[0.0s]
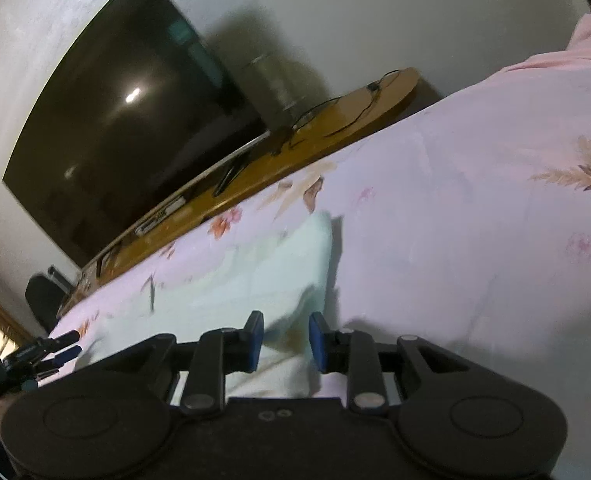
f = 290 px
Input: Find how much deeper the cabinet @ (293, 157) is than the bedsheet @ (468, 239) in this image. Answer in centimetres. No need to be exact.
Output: 55cm.
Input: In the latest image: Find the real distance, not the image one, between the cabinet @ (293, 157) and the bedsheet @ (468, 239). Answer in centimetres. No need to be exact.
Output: 60cm.
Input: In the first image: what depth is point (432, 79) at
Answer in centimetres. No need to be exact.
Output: 85cm.
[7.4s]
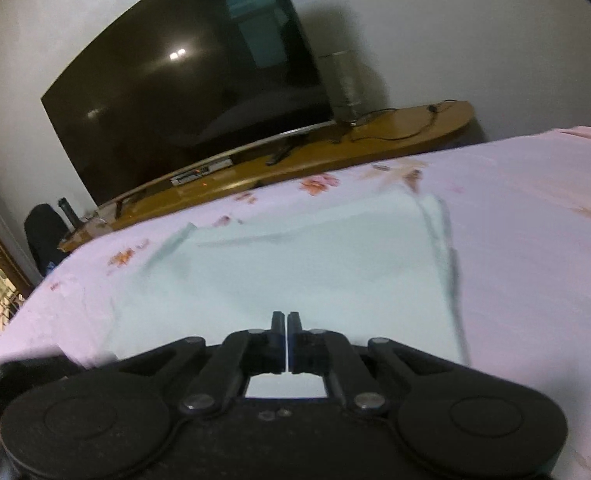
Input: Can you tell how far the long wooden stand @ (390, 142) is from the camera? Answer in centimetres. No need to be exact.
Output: 74cm.
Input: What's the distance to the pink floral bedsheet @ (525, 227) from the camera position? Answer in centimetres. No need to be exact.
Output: 23cm.
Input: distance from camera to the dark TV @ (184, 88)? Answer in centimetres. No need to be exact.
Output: 82cm.
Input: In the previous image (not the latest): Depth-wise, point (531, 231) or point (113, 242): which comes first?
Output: Point (531, 231).
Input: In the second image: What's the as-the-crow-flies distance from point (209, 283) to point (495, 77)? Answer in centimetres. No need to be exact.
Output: 120cm.
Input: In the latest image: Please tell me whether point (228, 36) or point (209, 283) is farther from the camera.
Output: Point (228, 36).
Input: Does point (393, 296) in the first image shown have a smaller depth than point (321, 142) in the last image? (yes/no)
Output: Yes.
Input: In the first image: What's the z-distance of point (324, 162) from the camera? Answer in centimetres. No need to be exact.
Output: 37cm.
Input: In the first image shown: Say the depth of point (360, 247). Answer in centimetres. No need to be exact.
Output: 21cm.
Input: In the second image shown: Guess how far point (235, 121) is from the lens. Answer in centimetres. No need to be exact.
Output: 89cm.
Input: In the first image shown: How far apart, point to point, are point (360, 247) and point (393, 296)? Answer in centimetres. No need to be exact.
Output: 6cm.
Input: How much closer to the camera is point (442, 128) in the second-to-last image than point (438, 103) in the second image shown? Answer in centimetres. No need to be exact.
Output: 65cm.
